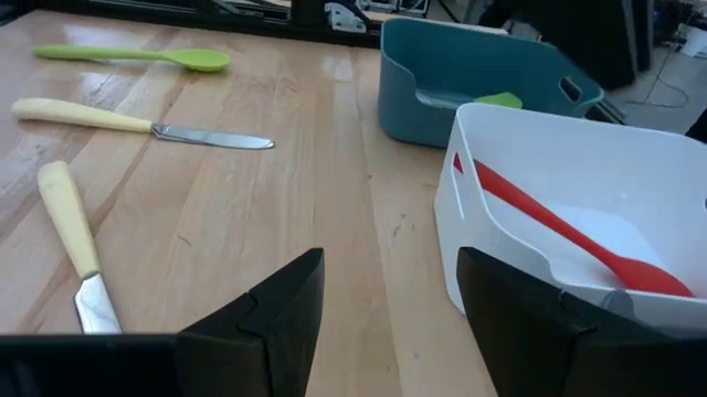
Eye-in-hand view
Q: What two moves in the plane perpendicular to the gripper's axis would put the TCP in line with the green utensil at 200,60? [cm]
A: 18.6 cm to the left and 6.2 cm up
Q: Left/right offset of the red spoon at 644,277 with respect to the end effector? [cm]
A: 18.8 cm to the right
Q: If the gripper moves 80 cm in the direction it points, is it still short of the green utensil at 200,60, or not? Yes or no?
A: no
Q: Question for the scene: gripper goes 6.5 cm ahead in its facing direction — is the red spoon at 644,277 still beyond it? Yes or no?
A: yes
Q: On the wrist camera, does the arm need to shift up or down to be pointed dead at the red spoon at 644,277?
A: down
